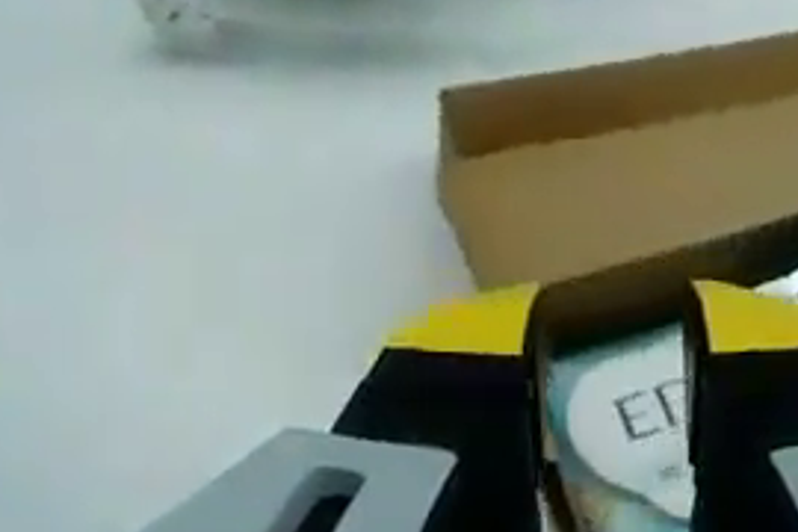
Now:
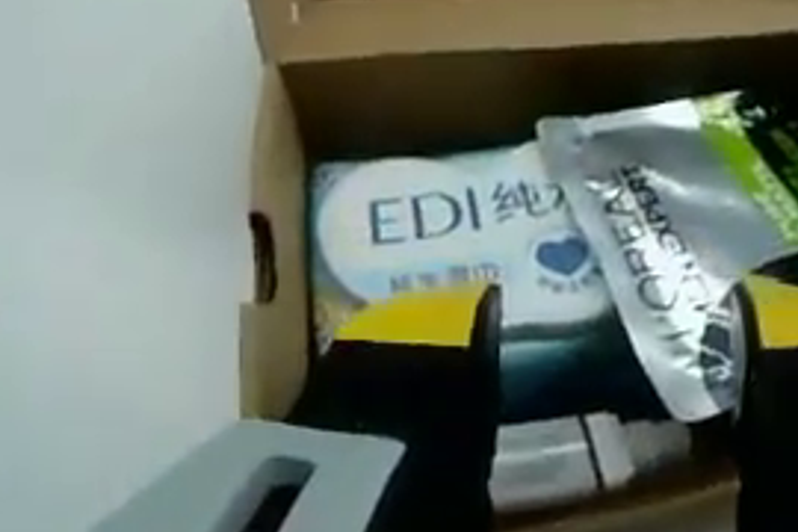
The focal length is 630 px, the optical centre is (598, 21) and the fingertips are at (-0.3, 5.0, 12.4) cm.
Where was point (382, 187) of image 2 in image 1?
[623, 382]
